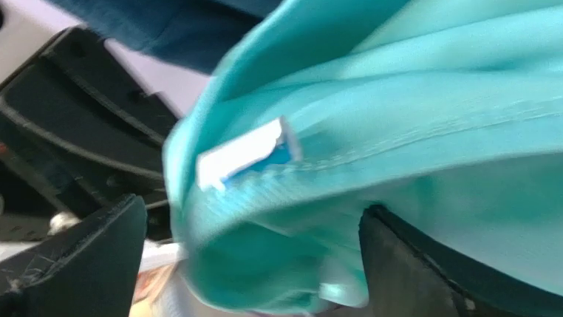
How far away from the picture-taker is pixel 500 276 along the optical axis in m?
0.089

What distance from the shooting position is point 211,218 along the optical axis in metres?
0.136

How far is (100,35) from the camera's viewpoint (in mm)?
210

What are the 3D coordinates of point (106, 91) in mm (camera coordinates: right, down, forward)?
(-75, -29, 200)

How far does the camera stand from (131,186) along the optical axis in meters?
0.214

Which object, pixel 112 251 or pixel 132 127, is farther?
pixel 132 127

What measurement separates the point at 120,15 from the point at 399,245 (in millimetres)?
155

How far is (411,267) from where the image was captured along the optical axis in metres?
0.102

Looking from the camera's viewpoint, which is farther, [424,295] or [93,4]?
[93,4]

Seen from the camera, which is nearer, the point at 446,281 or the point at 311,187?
the point at 446,281

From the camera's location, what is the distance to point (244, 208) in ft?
0.429

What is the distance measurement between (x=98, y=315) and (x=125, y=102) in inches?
4.55

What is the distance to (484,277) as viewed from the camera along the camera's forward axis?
0.088m

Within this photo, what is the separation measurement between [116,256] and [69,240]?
0.017 m

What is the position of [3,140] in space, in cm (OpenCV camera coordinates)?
(-11.7, -0.8, 19.2)

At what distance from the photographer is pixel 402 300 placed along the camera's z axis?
10.8 cm

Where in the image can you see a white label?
(241, 157)
